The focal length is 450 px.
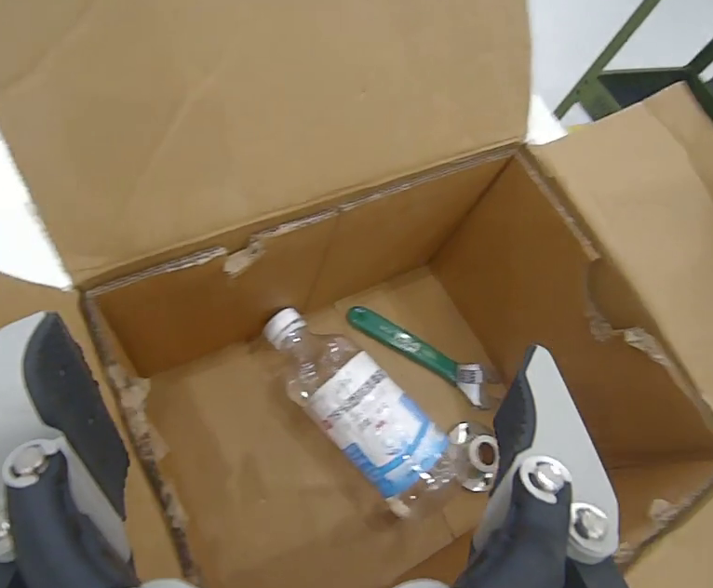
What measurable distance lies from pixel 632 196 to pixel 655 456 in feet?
0.60

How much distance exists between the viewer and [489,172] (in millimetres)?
344

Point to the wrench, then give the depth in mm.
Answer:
(417, 350), 408 mm

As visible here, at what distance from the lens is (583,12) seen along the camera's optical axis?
2.09 meters

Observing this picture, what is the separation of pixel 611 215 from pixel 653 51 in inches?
92.31

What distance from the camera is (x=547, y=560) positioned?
0.07 m

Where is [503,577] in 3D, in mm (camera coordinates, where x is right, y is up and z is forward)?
(24, -45, 70)

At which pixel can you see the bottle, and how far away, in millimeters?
(361, 420), 297 millimeters

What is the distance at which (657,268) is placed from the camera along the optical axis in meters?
0.31

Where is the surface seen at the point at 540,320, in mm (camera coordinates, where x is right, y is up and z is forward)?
(147, -22, 376)

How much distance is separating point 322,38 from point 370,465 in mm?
258

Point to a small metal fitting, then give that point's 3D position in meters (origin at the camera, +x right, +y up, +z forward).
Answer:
(477,452), at (0.099, -0.129, 0.365)

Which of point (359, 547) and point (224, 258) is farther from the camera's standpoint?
point (359, 547)

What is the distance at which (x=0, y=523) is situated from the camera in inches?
2.56

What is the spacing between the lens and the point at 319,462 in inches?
13.67

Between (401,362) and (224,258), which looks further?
(401,362)

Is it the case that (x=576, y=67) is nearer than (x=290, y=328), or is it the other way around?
(x=290, y=328)

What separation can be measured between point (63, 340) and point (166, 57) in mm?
173

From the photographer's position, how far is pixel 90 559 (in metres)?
0.06

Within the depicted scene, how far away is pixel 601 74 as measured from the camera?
98.3cm
